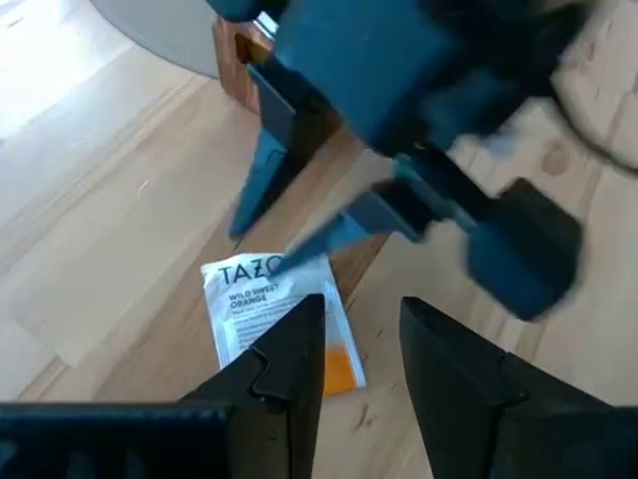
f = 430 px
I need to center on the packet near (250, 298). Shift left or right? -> Left, that's it.
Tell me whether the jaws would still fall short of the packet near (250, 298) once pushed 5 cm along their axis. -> Yes.
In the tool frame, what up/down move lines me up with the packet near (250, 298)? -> Move 4.7 cm down.
